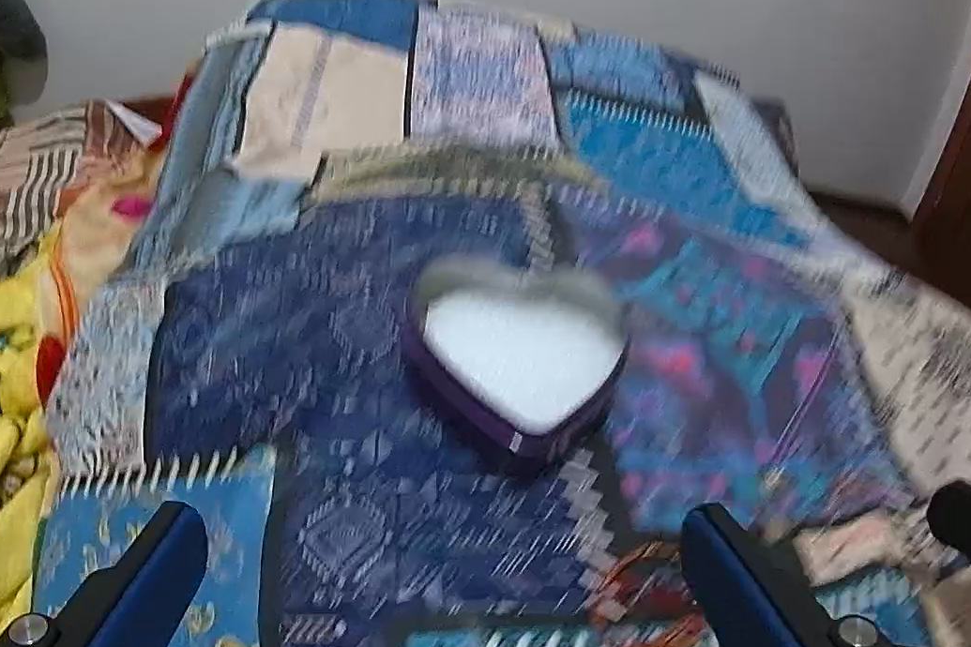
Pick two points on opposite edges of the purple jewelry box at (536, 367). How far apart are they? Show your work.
Actual span ≈ 8.9 cm
Edge pixels: (403, 351), (619, 377)
Apparent span = √((619 - 403)² + (377 - 351)²) = 218 px
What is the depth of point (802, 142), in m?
1.56
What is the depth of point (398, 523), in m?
0.20
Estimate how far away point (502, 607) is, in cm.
18.0
